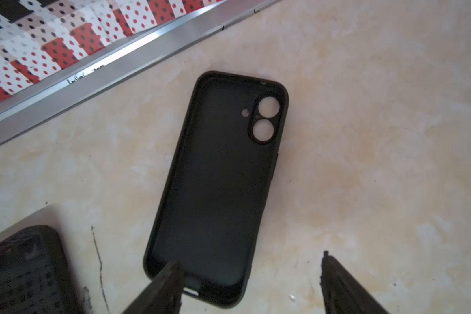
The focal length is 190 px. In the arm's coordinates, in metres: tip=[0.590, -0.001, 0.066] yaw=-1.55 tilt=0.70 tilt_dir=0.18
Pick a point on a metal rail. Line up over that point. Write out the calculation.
Metal rail: pixel (91, 75)
Spot straight below the gripper: (258, 255)
Offset right in the image ~ -0.159 m
Offset up in the image ~ 0.147 m
Image right, in the arm's axes = (cos(yaw), sin(yaw)) = (cos(-1.55), sin(-1.55)) = (0.021, -1.000)
Image up, in the arm's axes = (-sin(yaw), cos(yaw)) = (1.000, 0.021)
Move = offset right * image right + offset up * image up = -0.159 * (0.021, -1.000) + 0.147 * (1.000, 0.021) = (0.144, 0.162) m
New position = tip + move = (0.590, -0.001) + (0.144, 0.162) = (0.734, 0.161) m
Distance to move = sqrt(0.144**2 + 0.162**2) = 0.217 m
Already lined up (within 0.02 m)? 0.217 >= 0.02, so no
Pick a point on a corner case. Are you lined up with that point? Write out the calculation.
Corner case: pixel (220, 186)
Spot straight below the gripper: (258, 255)
Offset right in the image ~ -0.026 m
Offset up in the image ~ 0.045 m
Image right, in the arm's axes = (cos(yaw), sin(yaw)) = (cos(-1.55), sin(-1.55)) = (0.021, -1.000)
Image up, in the arm's axes = (-sin(yaw), cos(yaw)) = (1.000, 0.021)
Move = offset right * image right + offset up * image up = -0.026 * (0.021, -1.000) + 0.045 * (1.000, 0.021) = (0.044, 0.027) m
New position = tip + move = (0.590, -0.001) + (0.044, 0.027) = (0.634, 0.026) m
Distance to move = sqrt(0.044**2 + 0.027**2) = 0.052 m
Lined up (within 0.02 m)? 0.052 >= 0.02, so no
